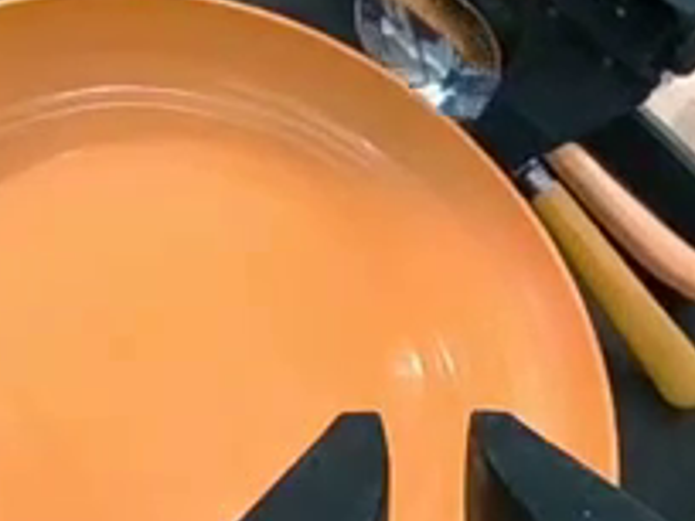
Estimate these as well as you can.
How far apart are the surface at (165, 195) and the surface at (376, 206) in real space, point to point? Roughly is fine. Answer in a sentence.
The vector from the surface at (165, 195) to the surface at (376, 206) has a length of 3 in.
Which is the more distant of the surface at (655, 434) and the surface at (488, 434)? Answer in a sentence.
Between the surface at (655, 434) and the surface at (488, 434), the greater distance from the camera belongs to the surface at (655, 434).
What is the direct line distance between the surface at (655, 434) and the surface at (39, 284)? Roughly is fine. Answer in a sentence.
Taking depth into account, the surface at (655, 434) and the surface at (39, 284) are 9 in apart.
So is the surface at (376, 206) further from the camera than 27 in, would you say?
no
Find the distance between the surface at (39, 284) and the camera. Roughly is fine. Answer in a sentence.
The surface at (39, 284) lies at roughly 13 in from the camera.
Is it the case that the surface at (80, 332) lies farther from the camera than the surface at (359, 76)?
no
